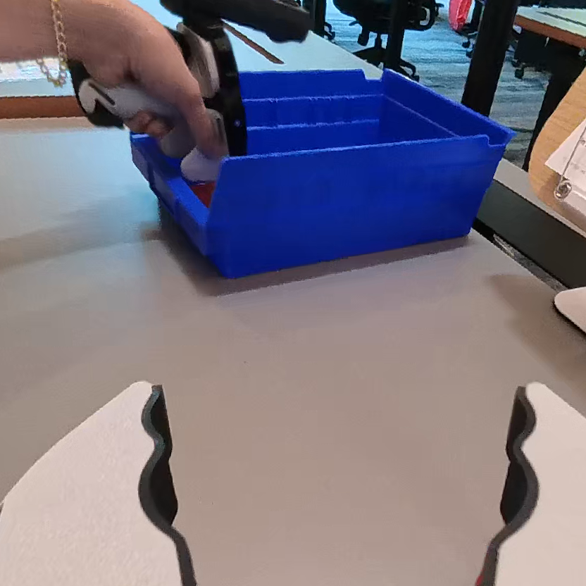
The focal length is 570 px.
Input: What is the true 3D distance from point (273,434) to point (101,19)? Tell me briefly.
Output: ~0.311 m
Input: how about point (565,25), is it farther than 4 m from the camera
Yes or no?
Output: No
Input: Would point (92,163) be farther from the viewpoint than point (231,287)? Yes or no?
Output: Yes
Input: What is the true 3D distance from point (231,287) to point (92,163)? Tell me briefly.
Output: approx 0.287 m
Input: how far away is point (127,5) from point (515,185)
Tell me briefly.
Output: Straight line: 0.476 m.
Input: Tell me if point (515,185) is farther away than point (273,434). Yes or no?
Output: Yes
